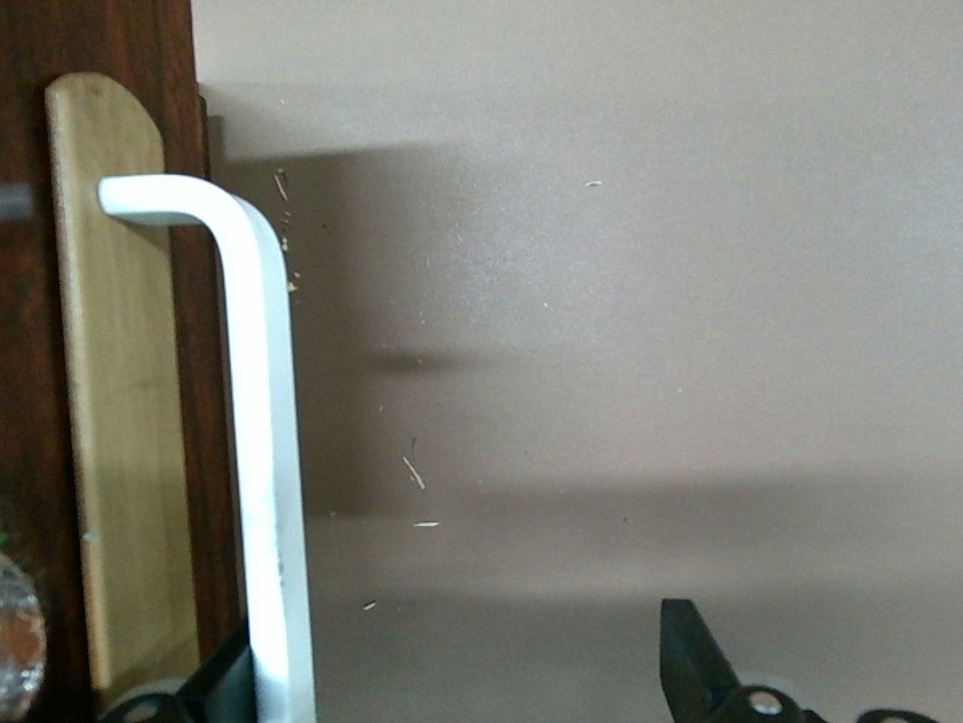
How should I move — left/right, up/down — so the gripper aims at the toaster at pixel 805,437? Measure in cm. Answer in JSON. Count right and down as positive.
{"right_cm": null, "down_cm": null}

